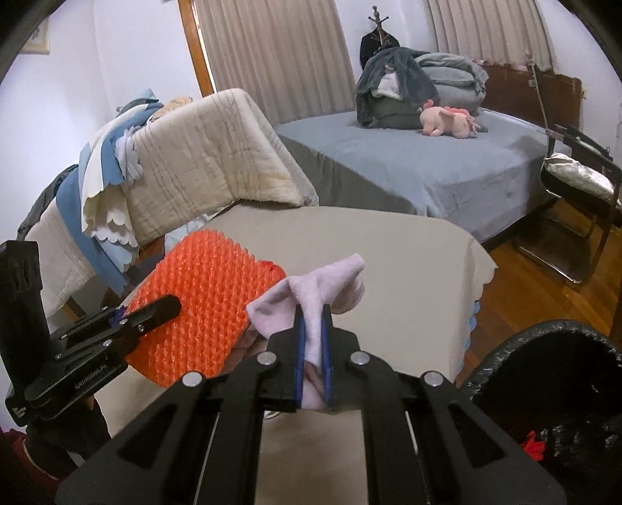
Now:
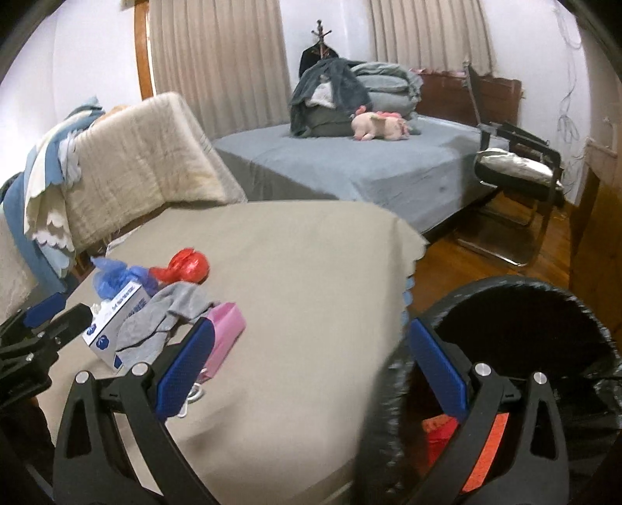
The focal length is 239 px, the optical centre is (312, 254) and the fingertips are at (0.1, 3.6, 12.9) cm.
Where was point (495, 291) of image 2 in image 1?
[551, 336]
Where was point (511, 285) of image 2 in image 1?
[566, 331]
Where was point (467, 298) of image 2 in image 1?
[526, 343]
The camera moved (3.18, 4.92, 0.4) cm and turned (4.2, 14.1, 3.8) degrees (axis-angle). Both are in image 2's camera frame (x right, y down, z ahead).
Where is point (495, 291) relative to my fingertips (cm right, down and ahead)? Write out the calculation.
Match in image 1: (551, 336)
Lens distortion: too large to triangulate
Depth by eye ≈ 20.9 cm
Right of the camera ≈ 20.7 cm
Down from the camera ≈ 4.1 cm
Offset = (right, down, depth) − fingertips = (20.7, 4.1, 20.9) − (0.1, 3.6, 12.9) = (20.6, 0.5, 8.0) cm
Between the fingers? no
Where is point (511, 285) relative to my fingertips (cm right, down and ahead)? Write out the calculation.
Match in image 1: (566, 331)
Lens distortion: too large to triangulate
Depth by eye ≈ 20.5 cm
Right of the camera ≈ 23.2 cm
Down from the camera ≈ 3.6 cm
Offset = (right, down, depth) − fingertips = (23.2, 3.6, 20.5) − (0.1, 3.6, 12.9) = (23.1, 0.0, 7.6) cm
Between the fingers? no
